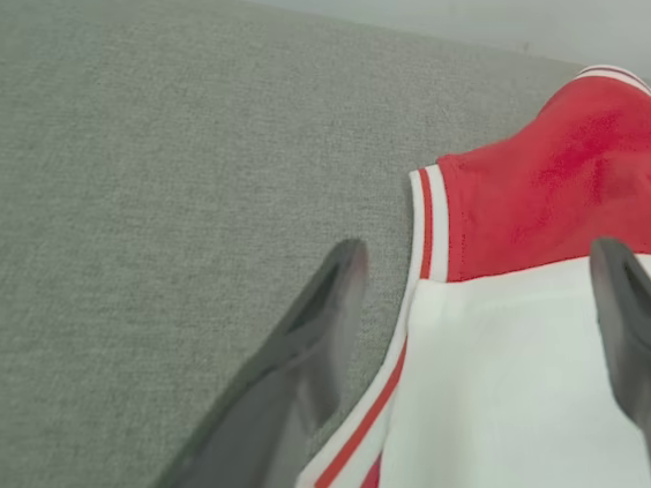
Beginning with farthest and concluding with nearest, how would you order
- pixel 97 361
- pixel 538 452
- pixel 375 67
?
pixel 375 67 → pixel 97 361 → pixel 538 452

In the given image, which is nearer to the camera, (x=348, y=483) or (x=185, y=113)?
(x=348, y=483)

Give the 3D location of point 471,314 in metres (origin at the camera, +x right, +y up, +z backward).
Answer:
(0.047, -0.023, -0.180)

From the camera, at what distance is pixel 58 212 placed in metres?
0.209

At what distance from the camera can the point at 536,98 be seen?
0.985 ft

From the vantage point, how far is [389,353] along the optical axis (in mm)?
181

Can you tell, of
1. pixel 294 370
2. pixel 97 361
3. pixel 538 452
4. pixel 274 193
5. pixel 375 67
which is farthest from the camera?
pixel 375 67

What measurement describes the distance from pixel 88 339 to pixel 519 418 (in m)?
0.124

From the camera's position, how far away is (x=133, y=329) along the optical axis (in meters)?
0.183

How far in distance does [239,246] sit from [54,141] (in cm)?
8.3

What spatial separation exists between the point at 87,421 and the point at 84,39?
0.608ft

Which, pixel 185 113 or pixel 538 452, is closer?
pixel 538 452

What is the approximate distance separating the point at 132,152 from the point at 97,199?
26 millimetres

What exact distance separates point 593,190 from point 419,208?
0.067 m

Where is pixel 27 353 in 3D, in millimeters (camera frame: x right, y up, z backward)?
(-79, -29, -178)

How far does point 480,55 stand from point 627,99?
0.142 meters

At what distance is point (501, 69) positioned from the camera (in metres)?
0.320

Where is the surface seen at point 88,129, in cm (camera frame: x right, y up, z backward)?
(-8.8, 4.4, -23.6)

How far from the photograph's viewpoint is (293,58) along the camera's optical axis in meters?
0.295

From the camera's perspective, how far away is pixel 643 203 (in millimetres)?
171

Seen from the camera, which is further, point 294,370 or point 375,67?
point 375,67

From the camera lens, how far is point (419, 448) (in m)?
0.162

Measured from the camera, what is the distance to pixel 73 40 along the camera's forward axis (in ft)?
0.908
